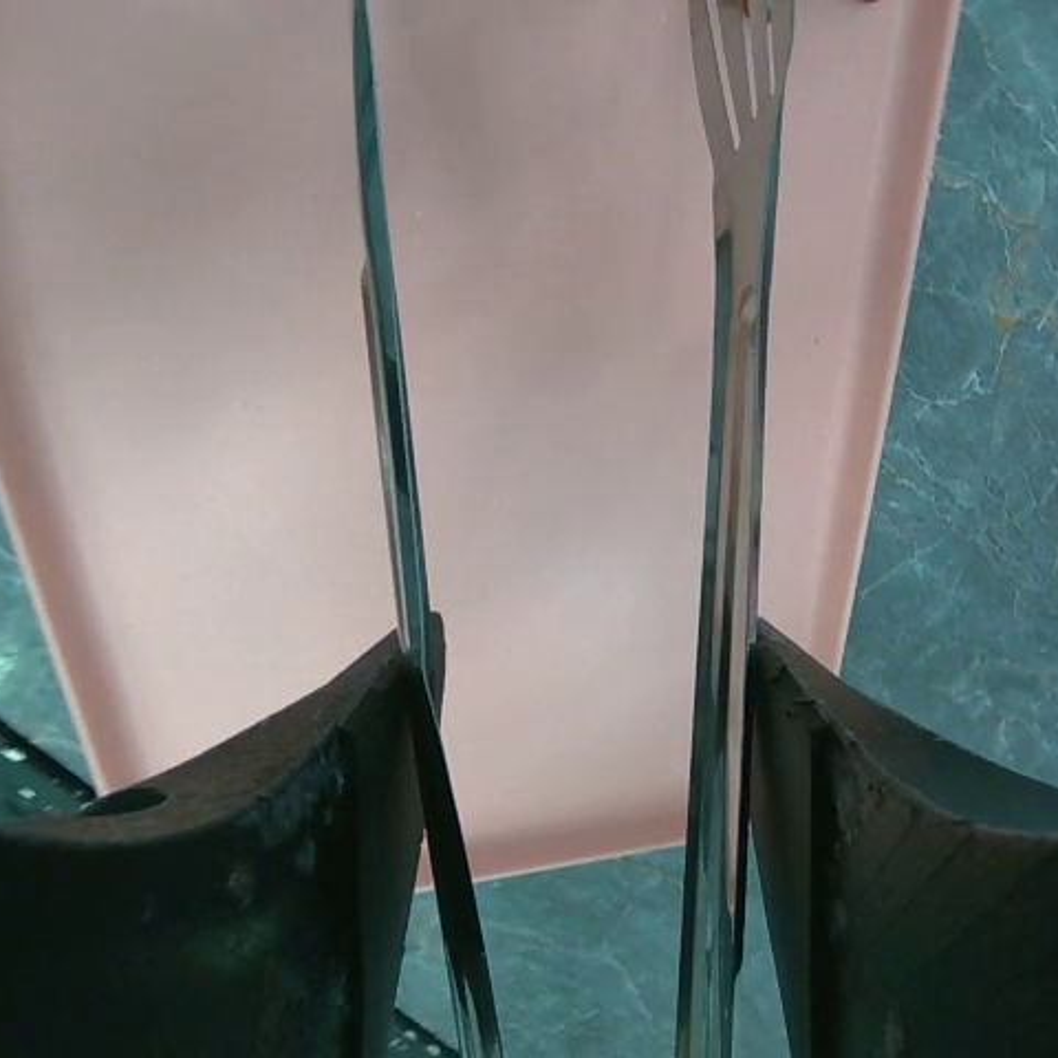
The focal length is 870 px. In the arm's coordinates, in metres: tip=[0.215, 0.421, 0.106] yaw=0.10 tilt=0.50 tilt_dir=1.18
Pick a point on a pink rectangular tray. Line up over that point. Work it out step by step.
Pink rectangular tray: pixel (126, 175)
Going straight down, the gripper lands at: (499, 453)
Gap right in the picture ≈ -0.075 m
Gap up in the picture ≈ 0.071 m
Picture right, in the arm's axes = (cos(yaw), sin(yaw)) = (cos(0.10), sin(0.10)) = (0.995, 0.100)
Picture up, in the arm's axes = (-sin(yaw), cos(yaw)) = (-0.100, 0.995)
Move = gap right * picture right + gap up * picture up = -0.075 * (0.995, 0.100) + 0.071 * (-0.100, 0.995) = (-0.082, 0.063) m
New position = tip + move = (0.215, 0.421) + (-0.082, 0.063) = (0.133, 0.484) m
Distance to move = sqrt((-0.082)^2 + 0.063^2) = 0.103 m
Lined up to begin with (within 0.02 m)? 0.103 >= 0.02, so no
